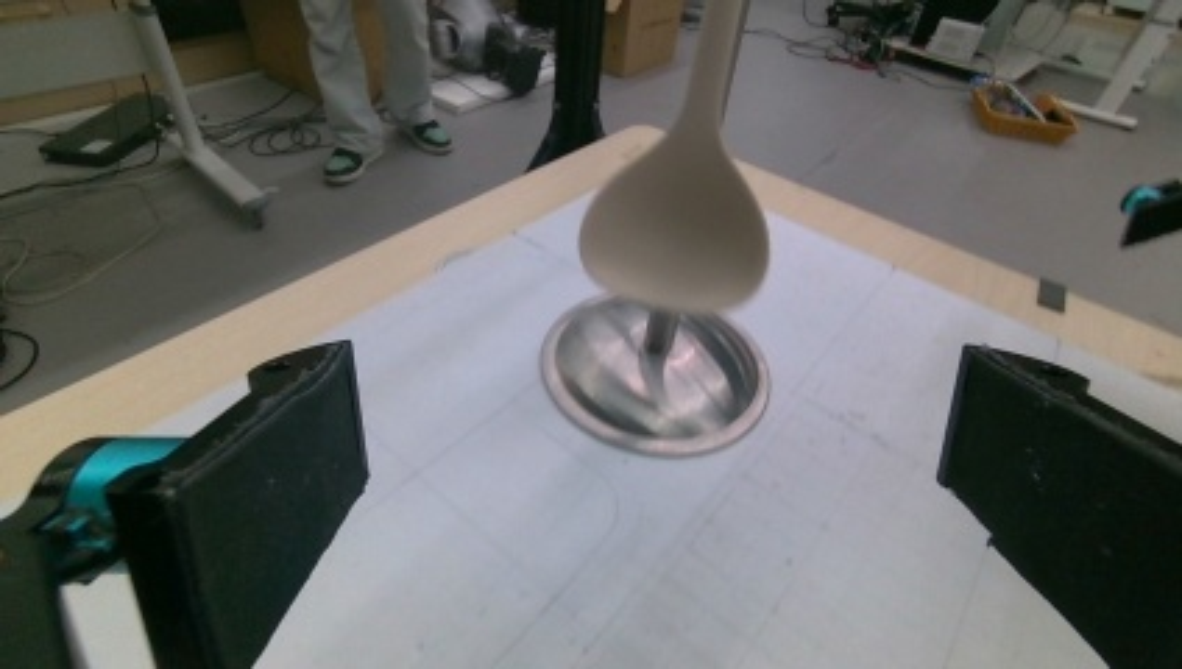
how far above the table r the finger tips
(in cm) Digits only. 19.6
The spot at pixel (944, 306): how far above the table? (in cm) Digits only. 0.0
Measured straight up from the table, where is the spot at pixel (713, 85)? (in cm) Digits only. 18.6
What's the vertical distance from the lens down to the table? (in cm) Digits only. 27.6
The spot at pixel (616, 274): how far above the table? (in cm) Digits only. 10.7
